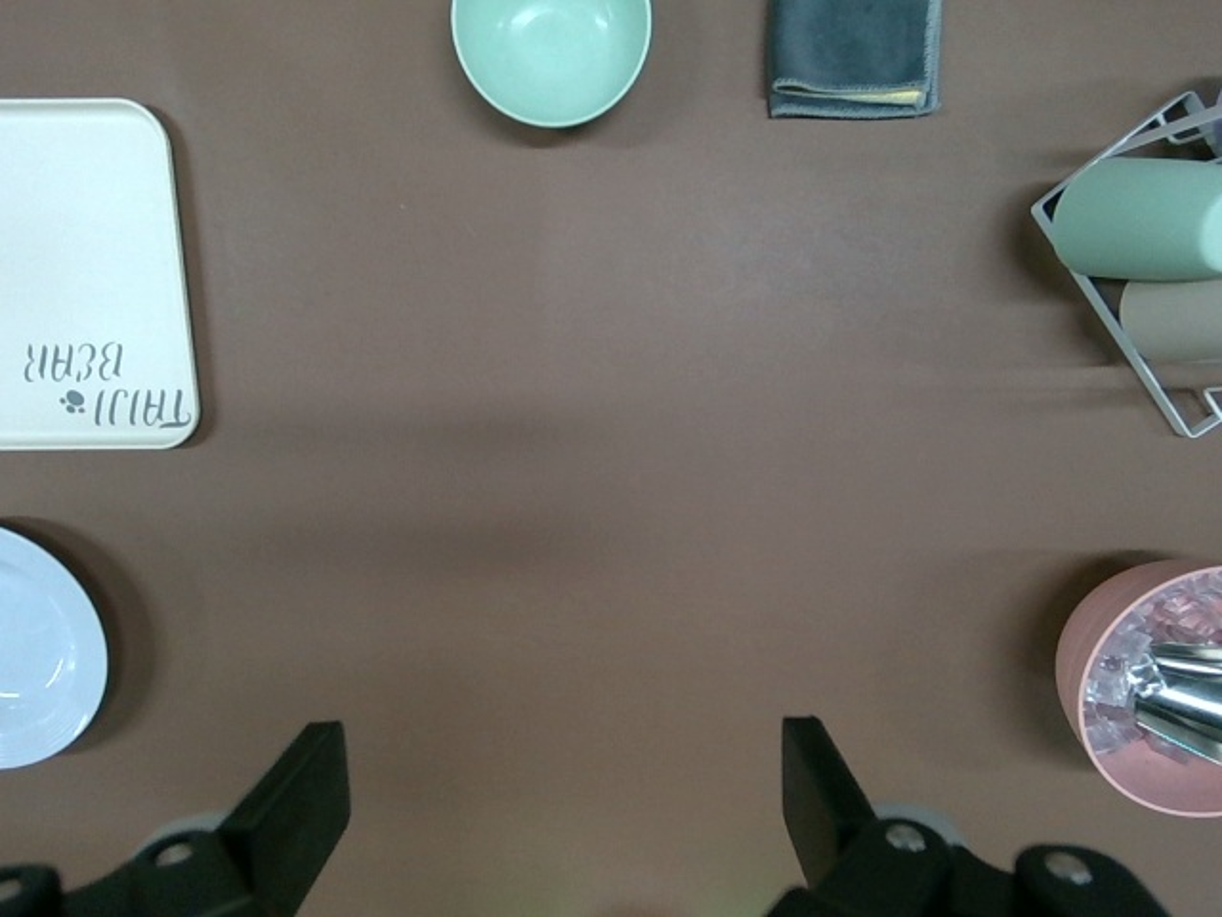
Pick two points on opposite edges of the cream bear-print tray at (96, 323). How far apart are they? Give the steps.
Actual size ~ 26.9 cm
Edges: (99, 100), (99, 447)
Size in pixels = 447 - 100 = 347 px
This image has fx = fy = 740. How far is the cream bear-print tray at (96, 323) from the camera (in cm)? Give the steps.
Distance from the camera = focal length * actual size / size in pixels = 740 * 26.9 / 347 = 57.4 cm
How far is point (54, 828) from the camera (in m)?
0.672
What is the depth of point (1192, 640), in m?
0.584
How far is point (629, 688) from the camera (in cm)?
63.5
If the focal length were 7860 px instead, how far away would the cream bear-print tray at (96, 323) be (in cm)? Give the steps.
Distance from the camera = focal length * actual size / size in pixels = 7860 * 26.9 / 347 = 609.3 cm
